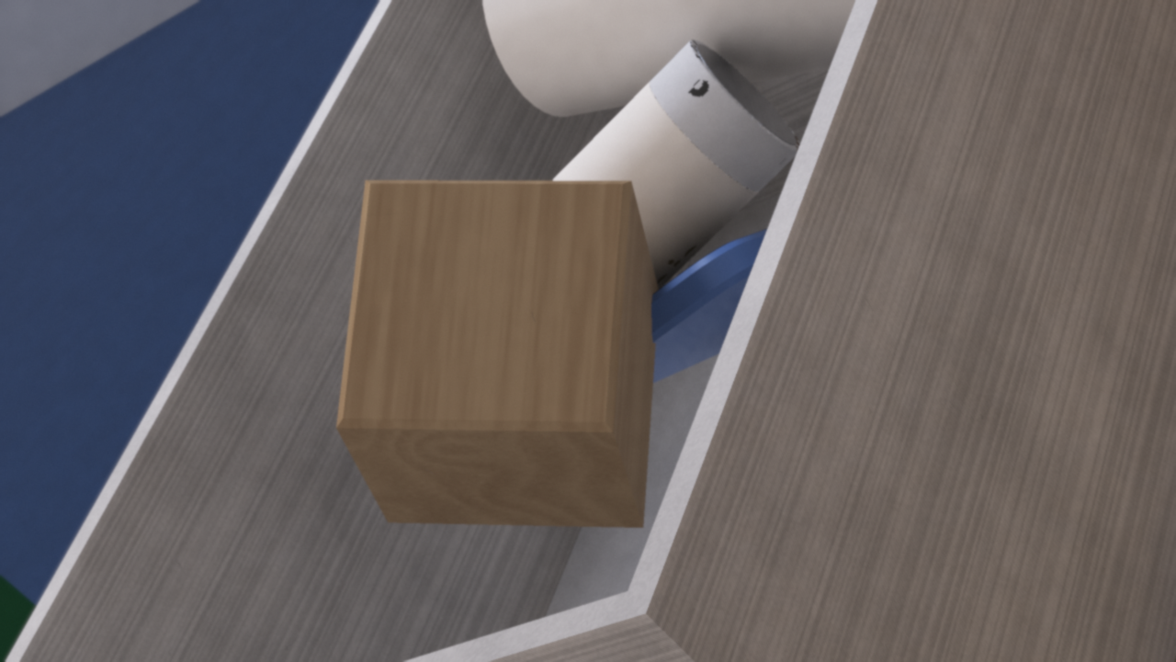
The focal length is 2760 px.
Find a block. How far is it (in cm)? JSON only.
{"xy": [501, 352], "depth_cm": 52.0}
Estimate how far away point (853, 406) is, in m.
0.467
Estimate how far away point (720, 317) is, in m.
0.607
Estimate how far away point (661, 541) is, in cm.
42.5
